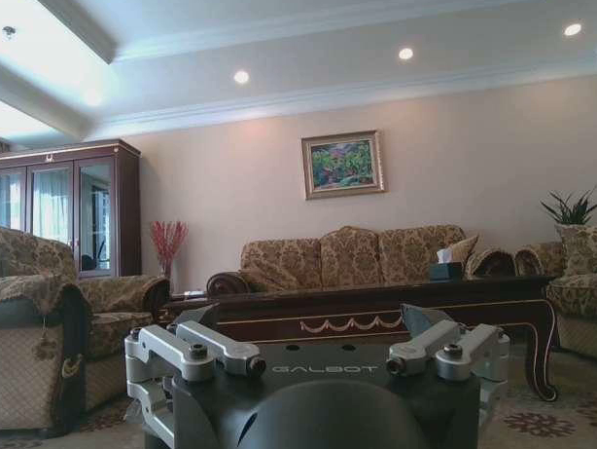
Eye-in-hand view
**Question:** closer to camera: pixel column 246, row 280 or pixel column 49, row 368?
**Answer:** Pixel column 49, row 368 is closest.

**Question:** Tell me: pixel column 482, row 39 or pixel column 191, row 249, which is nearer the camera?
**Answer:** Pixel column 482, row 39 is closer to the camera.

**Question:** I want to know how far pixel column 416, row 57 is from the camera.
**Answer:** Approximately 3.6 metres.

